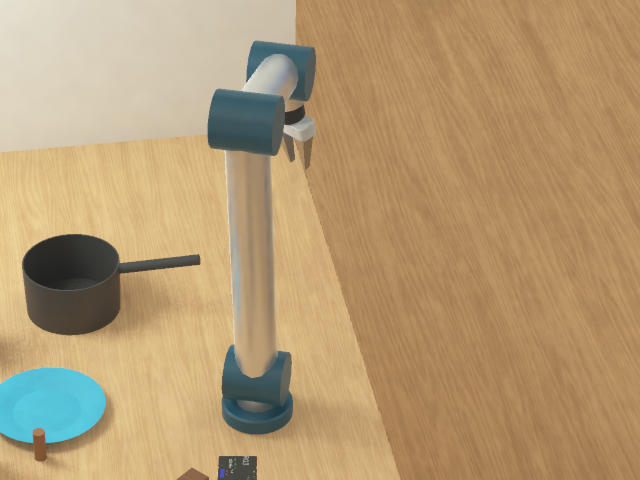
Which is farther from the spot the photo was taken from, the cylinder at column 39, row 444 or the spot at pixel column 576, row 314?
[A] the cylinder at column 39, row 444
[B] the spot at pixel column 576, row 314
B
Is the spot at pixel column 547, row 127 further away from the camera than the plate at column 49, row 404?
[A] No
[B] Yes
B
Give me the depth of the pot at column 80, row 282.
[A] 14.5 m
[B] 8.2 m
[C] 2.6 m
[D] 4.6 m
D
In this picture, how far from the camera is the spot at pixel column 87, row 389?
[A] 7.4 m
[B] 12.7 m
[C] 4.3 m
C
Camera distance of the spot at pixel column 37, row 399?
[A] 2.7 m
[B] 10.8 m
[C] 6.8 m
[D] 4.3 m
D
